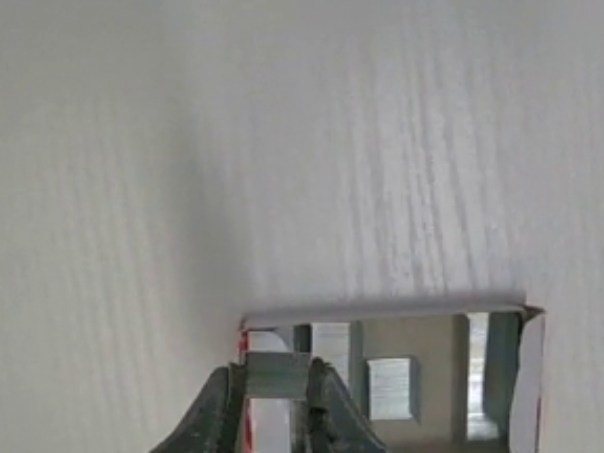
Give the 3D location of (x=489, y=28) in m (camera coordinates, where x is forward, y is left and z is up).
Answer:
(0.191, -0.043, 0.045)

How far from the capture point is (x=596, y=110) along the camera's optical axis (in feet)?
0.644

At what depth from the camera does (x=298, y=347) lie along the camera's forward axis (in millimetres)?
194

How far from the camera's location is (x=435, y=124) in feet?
0.635

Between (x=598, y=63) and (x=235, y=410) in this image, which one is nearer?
(x=235, y=410)

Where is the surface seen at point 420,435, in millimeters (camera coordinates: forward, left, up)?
(201, -29, -52)

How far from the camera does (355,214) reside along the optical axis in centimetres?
19.6

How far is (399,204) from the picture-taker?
19.6cm

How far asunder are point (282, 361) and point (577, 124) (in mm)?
96

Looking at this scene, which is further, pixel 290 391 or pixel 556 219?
pixel 556 219

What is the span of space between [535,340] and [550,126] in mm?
51

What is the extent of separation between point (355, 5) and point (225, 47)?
0.101 ft

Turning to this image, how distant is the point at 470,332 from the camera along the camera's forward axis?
0.651 ft

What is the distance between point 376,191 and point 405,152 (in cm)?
1.2

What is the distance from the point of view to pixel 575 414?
21.0 cm

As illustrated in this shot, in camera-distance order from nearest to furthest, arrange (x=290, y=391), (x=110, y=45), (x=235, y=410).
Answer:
(x=235, y=410) < (x=290, y=391) < (x=110, y=45)

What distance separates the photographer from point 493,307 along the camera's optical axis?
0.201 m

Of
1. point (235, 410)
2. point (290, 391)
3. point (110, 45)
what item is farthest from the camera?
point (110, 45)

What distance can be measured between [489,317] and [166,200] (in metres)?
0.082

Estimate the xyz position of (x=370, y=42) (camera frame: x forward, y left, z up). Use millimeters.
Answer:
(189, -15, 41)

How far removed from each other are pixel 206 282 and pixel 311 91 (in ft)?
0.167

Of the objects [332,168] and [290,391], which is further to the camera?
[332,168]

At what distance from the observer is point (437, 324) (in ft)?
0.649
